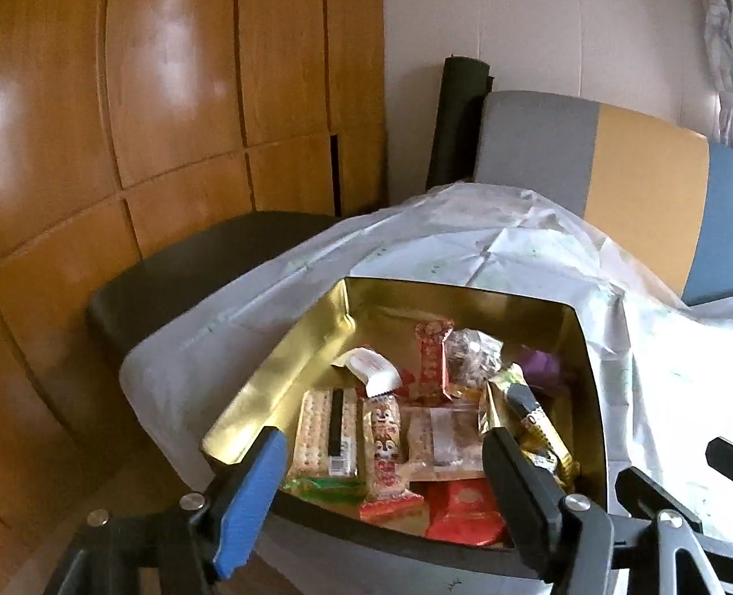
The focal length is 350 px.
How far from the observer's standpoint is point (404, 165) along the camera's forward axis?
1.503 m

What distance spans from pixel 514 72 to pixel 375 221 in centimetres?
92.7

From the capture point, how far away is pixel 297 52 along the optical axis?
926 mm

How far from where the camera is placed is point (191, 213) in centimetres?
83.0

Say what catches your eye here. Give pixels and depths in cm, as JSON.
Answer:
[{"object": "cracker pack", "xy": [323, 440], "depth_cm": 25.3}, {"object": "red squirrel bar", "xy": [386, 451], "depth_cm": 23.1}, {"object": "dark chair seat", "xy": [192, 280], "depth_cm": 58.2}, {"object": "gold-lined tin box", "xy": [277, 360], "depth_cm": 31.5}]

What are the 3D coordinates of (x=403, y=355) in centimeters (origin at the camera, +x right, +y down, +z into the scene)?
(3.9, 6.0, 36.2)

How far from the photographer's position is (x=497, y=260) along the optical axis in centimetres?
54.2

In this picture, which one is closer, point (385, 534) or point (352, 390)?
point (385, 534)

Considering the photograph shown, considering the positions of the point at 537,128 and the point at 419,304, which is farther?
the point at 537,128

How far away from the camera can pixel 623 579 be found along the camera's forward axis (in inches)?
5.12

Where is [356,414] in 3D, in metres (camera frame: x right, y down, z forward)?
(-0.009, 0.096, 0.277)

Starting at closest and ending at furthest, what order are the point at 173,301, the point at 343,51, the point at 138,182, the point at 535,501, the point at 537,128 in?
the point at 535,501 → the point at 173,301 → the point at 138,182 → the point at 537,128 → the point at 343,51

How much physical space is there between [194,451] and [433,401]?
22.2 centimetres

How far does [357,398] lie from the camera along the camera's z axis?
29.1 cm

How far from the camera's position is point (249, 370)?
360mm

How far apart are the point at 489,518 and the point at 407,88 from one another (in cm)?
155.1

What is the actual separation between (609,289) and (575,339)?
0.250m

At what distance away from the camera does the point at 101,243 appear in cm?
62.9
